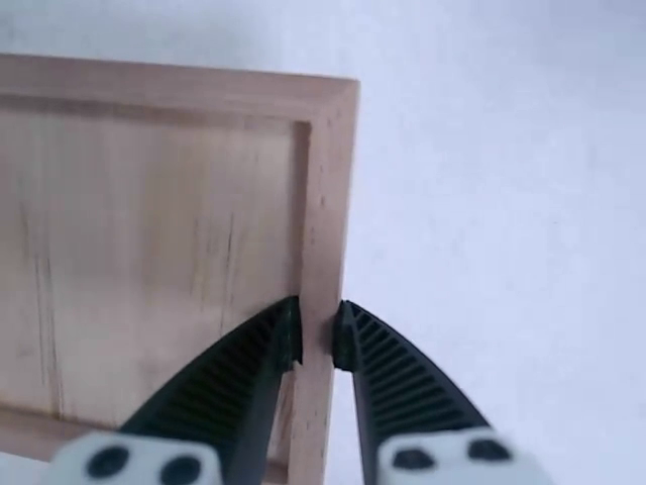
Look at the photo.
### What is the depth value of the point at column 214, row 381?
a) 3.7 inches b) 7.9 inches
a

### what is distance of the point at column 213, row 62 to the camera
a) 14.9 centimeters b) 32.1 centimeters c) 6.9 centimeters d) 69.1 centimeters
a

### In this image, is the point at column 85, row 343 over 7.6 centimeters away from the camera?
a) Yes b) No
a

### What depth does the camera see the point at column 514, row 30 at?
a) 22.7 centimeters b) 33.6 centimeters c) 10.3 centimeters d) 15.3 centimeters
d

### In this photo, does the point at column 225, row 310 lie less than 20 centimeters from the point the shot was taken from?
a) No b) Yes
b

